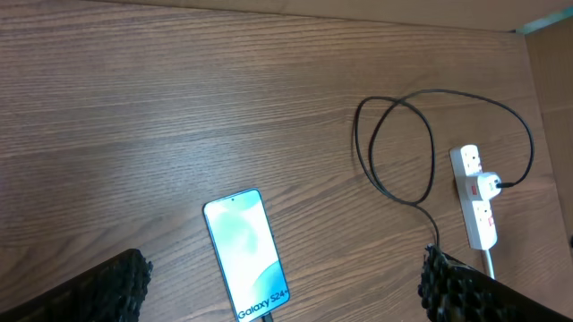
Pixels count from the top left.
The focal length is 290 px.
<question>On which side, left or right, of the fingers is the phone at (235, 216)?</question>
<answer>left</answer>
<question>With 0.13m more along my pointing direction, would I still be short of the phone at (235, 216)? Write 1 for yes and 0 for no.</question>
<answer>1</answer>
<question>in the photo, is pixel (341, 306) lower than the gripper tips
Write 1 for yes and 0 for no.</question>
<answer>1</answer>
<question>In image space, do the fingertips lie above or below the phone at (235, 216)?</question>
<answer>below</answer>
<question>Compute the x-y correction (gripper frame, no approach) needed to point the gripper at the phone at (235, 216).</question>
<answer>left 0.064m, down 0.151m</answer>
